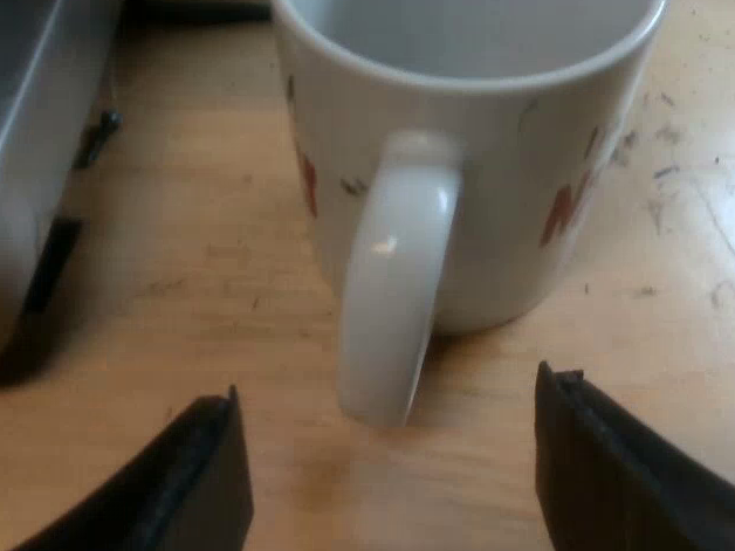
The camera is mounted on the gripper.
| farthest of the loop handle located at (392, 289) and the spot at pixel (225, 427) | The loop handle located at (392, 289). |
| the spot at pixel (588, 477) depth (from camera) | 4 in. |
| depth of the espresso machine located at (29, 172) | 8 in. |
| the espresso machine located at (29, 172) to the spot at pixel (510, 98) dist | 5 in. |
| the spot at pixel (510, 98) depth (from camera) | 5 in. |
| true distance the spot at pixel (588, 477) to the loop handle located at (392, 289) | 2 in. |
| the spot at pixel (687, 100) distance from lens | 10 in. |
